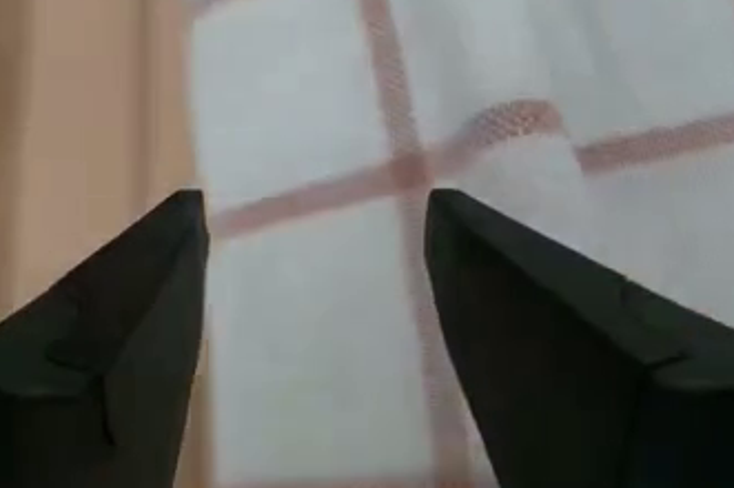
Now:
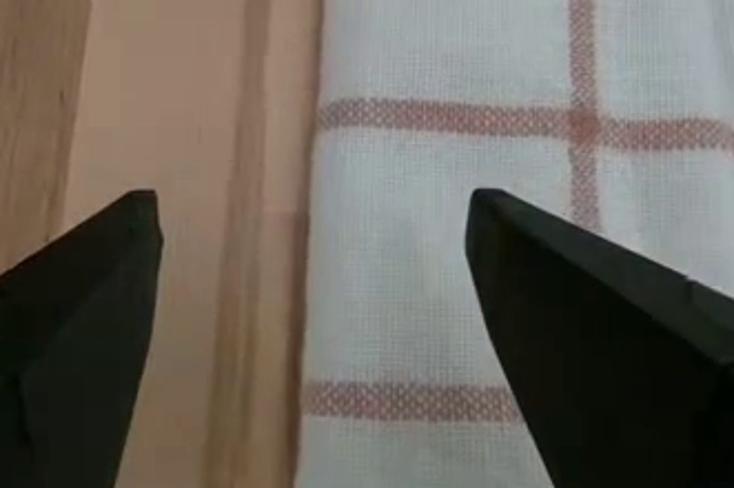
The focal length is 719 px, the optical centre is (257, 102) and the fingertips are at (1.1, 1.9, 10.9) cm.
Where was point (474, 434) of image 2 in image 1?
out of view
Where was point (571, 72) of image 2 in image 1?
[384, 120]
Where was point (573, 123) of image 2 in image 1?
[396, 172]
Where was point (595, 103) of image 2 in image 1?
[416, 141]
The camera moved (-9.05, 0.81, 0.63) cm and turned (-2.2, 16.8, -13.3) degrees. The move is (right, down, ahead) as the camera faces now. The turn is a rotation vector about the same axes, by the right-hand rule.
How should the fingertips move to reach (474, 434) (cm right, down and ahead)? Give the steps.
In image 1: out of view, so can't triangulate
Depth ≈ 14.0 cm
Right of the camera = (x − centre x) × depth / focal length = (474 − 257) × 14.0 / 719 = 4.2 cm
Down from the camera = (y − centre y) × depth / focal length = (434 − 102) × 14.0 / 719 = 6.5 cm
Offset = (right, down, depth) − fingertips = (4.2, 6.5, 14.0) − (1.1, 1.9, 10.9) = (3.1, 4.6, 3.1) cm
Between the fingers? no
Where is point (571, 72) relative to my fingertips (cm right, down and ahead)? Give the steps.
In image 1: (384, 120)
Lens distortion: small
Without the rotation = (384, 120) rotated by (2.2, -16.8, 13.3) degrees = (169, 96)
Disparity in x = 169 − 571 = -402 px
Pixels from centre = 169 − 257 = -88 px
Depth = (focal length × move right − pixels from centre × move ahead) / disparity = (719 × (-9.05) − (-88) × 0.63) / (-402) = (-6506.95 − (-55.44)) / (-402) = -6451.51 / (-402) = 16.0 cm
Right of the camera = (x − centre x) × depth / focal length = (571 − 257) × 16.0 / 719 = 7.0 cm
Down from the camera = (y − centre y) × depth / focal length = (72 − 102) × 16.0 / 719 = -0.7 cm
Offset = (right, down, depth) − fingertips = (7.0, -0.7, 16.0) − (1.1, 1.9, 10.9) = (5.9, -2.6, 5.1) cm
Between the fingers? no
